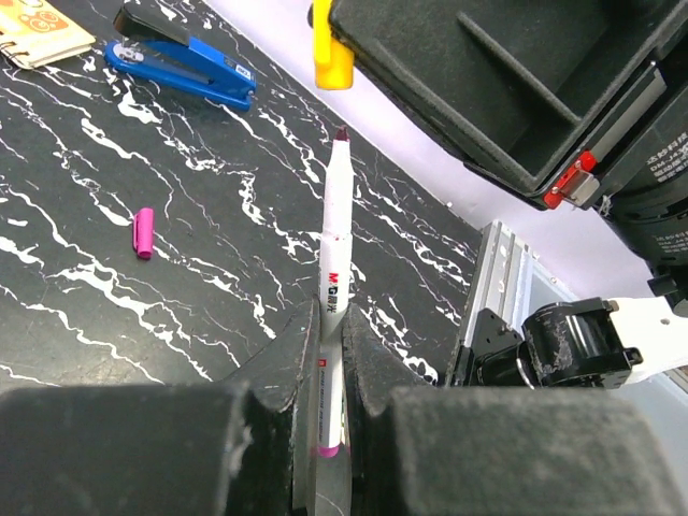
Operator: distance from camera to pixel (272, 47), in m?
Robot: Its depth is about 0.59 metres.
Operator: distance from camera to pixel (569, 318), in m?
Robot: Its depth is about 0.37 metres.
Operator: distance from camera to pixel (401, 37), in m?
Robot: Its depth is about 0.11 metres.
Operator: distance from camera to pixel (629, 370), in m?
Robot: Its depth is about 0.33 metres.
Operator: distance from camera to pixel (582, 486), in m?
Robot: Its depth is about 0.03 metres.
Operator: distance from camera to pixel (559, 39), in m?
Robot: Its depth is about 0.13 metres.
